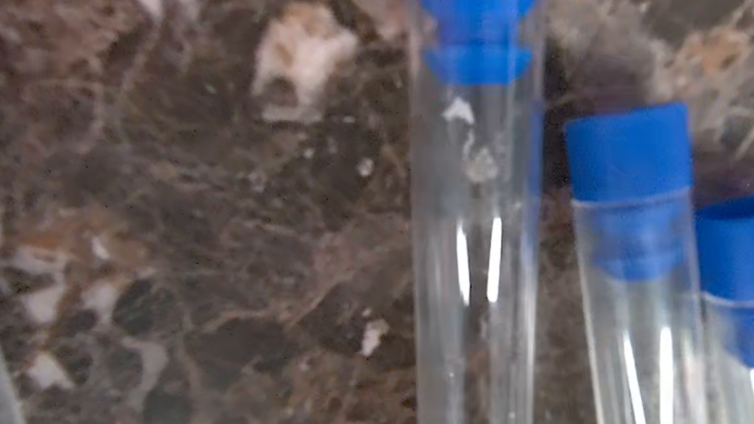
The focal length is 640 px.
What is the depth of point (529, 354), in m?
0.095
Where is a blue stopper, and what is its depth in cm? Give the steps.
Pixel: (631, 150)
Edges: (624, 112), (646, 279)
Size in the image = √((646 − 624)² + (279 − 112)²) = 168 px
Physical size ≈ 2.2 cm
Depth = focal length × physical size ÷ size in the image = 640 × 2.2 ÷ 168 = 8.4 cm
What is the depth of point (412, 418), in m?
0.100
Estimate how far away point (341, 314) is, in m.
0.097
